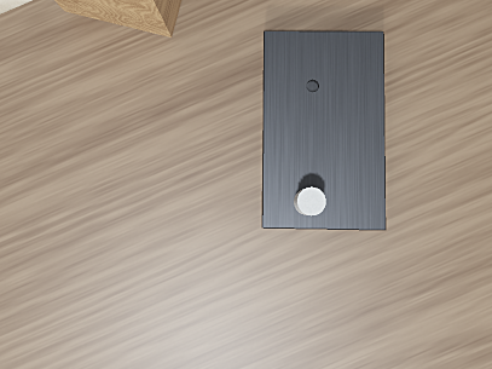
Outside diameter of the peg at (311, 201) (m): 0.011
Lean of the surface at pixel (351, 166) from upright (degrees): 90
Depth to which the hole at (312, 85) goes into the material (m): 0.005
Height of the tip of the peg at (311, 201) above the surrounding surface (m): 0.027
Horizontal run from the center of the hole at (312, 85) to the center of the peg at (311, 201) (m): 0.049
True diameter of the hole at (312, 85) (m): 0.005
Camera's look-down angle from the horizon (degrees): 88
